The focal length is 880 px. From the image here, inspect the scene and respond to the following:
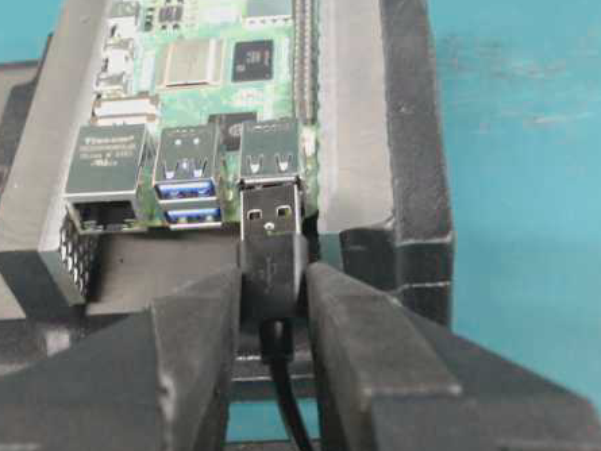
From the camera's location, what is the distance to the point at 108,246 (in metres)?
0.238

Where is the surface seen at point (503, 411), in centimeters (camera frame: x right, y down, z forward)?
(2.0, 1.8, 8.5)

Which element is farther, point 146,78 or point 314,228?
point 146,78

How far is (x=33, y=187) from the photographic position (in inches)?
8.57

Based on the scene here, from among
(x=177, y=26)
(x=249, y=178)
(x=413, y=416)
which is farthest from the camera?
(x=177, y=26)

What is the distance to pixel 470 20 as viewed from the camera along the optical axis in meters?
0.348

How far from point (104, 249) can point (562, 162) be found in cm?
14.9

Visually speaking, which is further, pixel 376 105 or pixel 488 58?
pixel 488 58

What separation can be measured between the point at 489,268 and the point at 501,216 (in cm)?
2.1

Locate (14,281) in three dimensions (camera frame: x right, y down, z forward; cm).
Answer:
(-7.0, 1.4, 21.2)

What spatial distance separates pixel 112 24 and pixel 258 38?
45 mm

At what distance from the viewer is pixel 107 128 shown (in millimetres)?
211

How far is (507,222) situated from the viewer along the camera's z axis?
27.3 cm

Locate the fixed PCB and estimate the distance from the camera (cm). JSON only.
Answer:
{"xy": [207, 64], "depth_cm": 24.3}

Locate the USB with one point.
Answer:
(273,236)

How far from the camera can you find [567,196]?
277 mm

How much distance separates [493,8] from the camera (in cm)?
35.1

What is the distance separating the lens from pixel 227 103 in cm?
23.4

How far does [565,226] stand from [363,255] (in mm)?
93
